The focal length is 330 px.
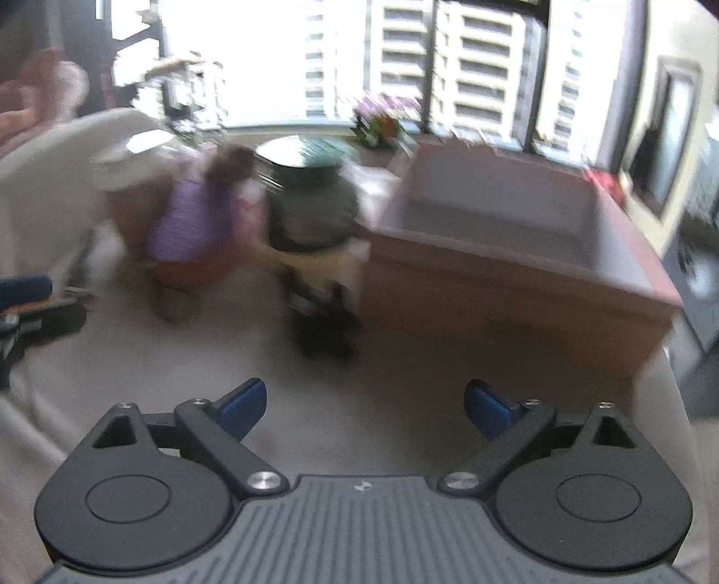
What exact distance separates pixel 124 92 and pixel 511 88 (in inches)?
110.93

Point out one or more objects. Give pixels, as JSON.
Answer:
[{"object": "pink open box", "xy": [517, 251]}, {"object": "dark green-lidded jar", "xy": [309, 197]}]

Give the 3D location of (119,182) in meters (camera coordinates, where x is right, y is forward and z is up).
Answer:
(-0.212, 0.222, 0.109)

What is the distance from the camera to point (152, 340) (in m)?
0.20

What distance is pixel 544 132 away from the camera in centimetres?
188.1

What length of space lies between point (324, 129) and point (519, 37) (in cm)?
151.8

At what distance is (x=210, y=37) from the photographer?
1.77 m

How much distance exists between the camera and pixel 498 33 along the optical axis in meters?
1.51

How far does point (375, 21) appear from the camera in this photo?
163.4cm

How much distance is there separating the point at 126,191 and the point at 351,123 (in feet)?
7.12

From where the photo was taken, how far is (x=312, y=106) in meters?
2.13

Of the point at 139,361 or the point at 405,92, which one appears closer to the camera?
the point at 139,361

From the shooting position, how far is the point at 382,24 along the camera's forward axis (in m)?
1.64

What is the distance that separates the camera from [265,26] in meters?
1.72

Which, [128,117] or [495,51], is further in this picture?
[495,51]

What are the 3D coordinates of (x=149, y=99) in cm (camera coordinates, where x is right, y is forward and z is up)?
(-186.0, 207.3, 180.0)

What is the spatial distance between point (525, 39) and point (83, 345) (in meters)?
2.54

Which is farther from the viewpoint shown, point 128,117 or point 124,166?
point 128,117
